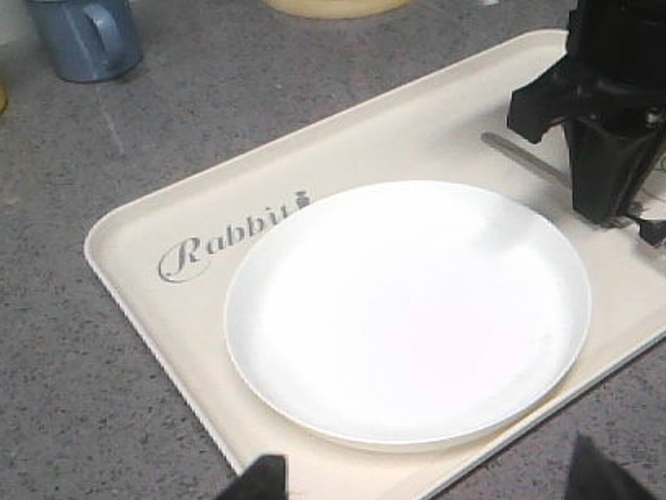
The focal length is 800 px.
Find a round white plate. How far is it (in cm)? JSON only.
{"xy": [405, 313], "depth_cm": 41.3}
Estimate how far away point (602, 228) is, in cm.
45.6
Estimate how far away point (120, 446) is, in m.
0.372
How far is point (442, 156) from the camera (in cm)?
50.9
